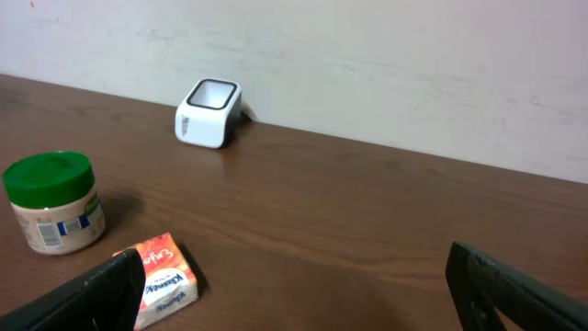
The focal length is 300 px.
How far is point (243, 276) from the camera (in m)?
0.289
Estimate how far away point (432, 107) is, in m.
0.553
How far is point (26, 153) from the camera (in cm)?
43.0
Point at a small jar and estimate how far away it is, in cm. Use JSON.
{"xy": [50, 185], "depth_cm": 24.9}
